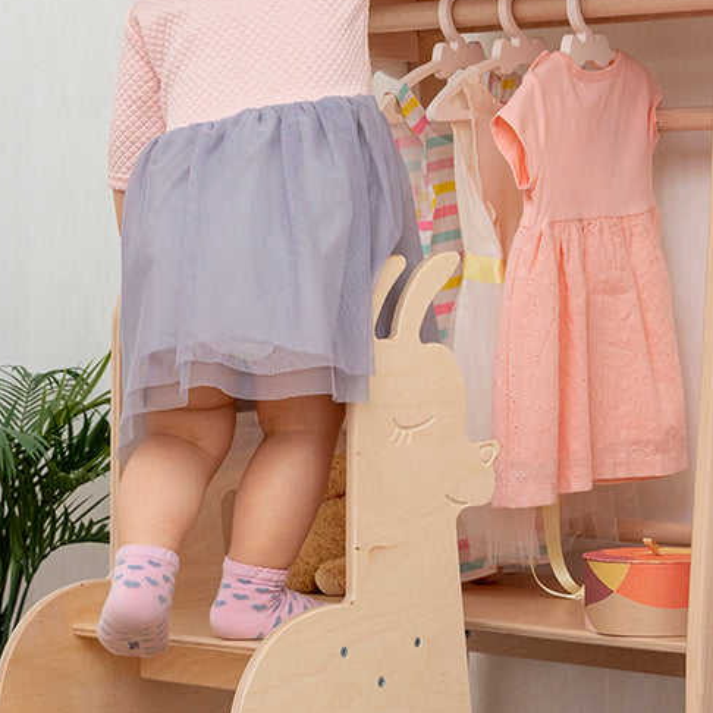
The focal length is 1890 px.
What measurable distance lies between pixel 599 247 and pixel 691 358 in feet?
0.98

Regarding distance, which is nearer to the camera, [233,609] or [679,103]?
[233,609]

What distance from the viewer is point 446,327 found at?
235 cm

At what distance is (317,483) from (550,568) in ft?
1.94

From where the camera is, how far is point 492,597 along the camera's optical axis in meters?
2.33

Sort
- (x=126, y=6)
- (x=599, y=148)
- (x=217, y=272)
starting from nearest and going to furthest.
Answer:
(x=217, y=272) → (x=599, y=148) → (x=126, y=6)

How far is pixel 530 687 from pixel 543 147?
826mm

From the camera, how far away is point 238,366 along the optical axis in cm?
187

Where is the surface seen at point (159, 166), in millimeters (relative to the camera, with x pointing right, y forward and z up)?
(-203, 1966, 196)

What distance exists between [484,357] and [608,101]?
345 mm

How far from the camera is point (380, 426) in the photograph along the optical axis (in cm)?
191

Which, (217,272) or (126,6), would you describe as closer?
(217,272)

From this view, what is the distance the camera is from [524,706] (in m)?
2.63

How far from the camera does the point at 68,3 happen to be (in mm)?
3269

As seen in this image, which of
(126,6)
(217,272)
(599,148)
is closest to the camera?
(217,272)

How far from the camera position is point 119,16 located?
10.5 feet

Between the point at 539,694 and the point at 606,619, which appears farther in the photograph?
the point at 539,694

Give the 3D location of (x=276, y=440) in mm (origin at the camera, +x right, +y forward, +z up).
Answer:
(-82, 1967, -87)

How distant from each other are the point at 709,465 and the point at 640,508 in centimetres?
54

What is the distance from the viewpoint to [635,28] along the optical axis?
98.5 inches

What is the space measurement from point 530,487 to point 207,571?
0.39 metres

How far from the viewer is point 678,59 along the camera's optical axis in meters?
2.46

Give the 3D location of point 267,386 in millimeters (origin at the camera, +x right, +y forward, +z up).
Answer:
(-87, 1877, -30)
